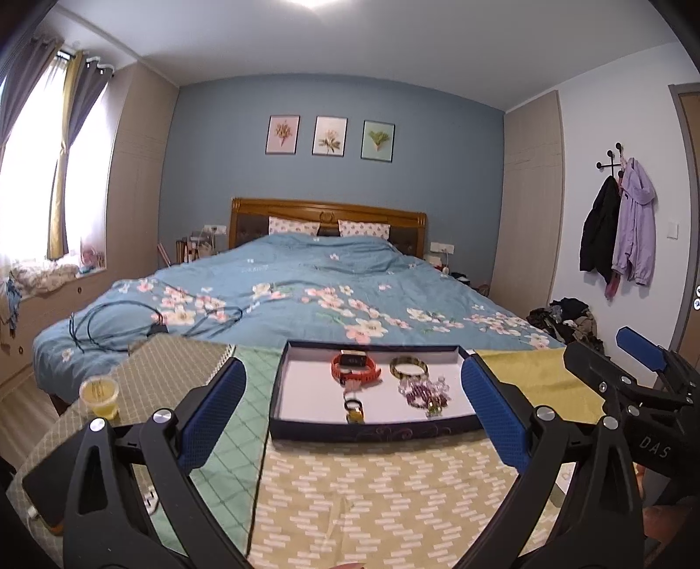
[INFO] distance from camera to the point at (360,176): 235 centimeters
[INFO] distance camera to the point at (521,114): 193 centimeters
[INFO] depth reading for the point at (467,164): 236 centimeters
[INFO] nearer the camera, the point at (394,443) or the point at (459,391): The point at (394,443)
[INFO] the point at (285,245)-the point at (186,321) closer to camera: The point at (186,321)
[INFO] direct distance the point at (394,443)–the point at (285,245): 188 centimeters
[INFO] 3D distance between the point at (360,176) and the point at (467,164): 110 centimeters
